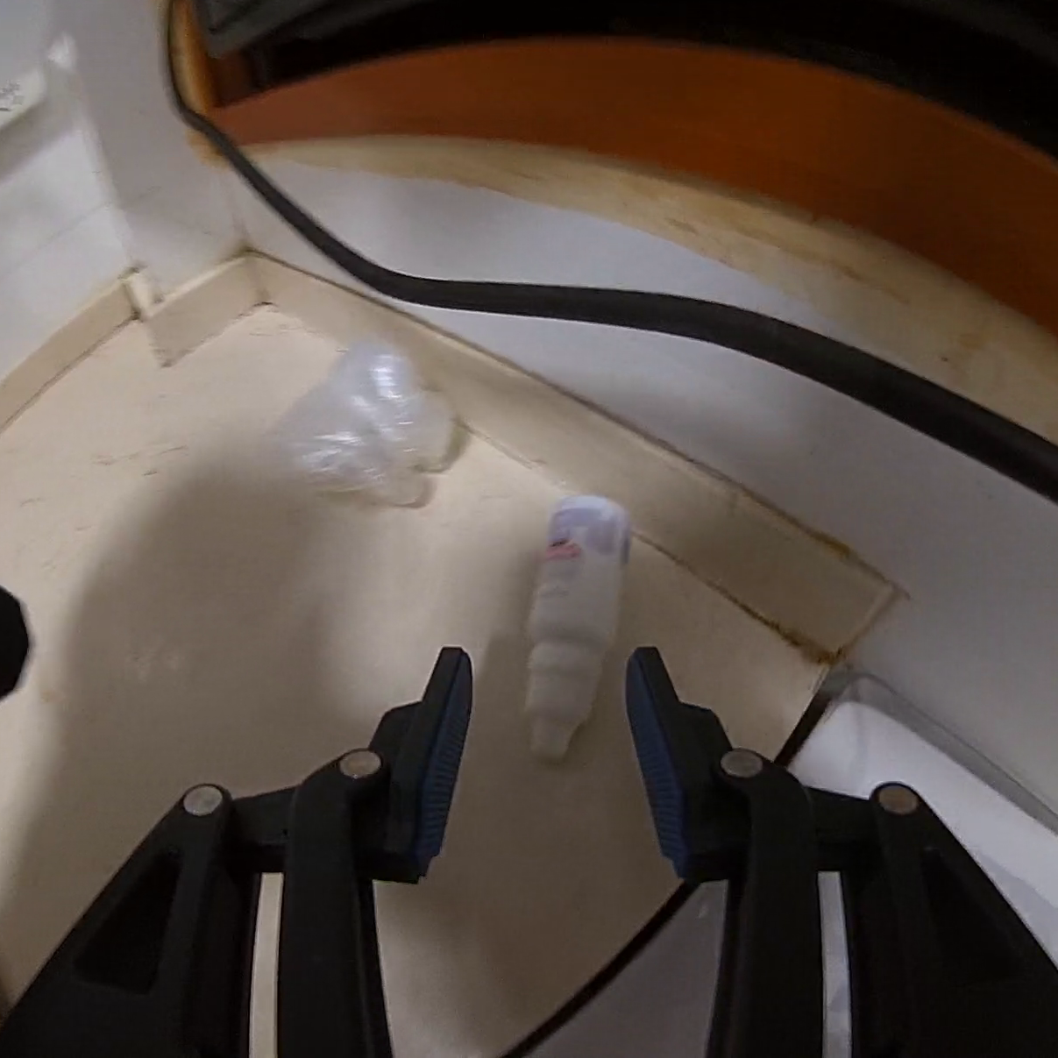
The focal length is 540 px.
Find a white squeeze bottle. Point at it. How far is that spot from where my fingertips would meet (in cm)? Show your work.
Where the fingertips would meet: pixel (552, 666), depth ≈ 12.9 cm
White squeeze bottle: pixel (572, 621), depth ≈ 13.6 cm
Ahead = object depth - fingertip depth = 13.6 - 12.9 = 0.7 cm
Right of the fingertips ≈ 0.5 cm
Down from the fingertips ≈ -1.0 cm
Straight-line distance = √(ahead² + right² + down²) = √(0.7² + 0.5² + (-1.0)²) = 1.3 cm
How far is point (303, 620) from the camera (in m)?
0.162
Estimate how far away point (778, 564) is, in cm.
14.0
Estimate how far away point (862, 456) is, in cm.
10.3
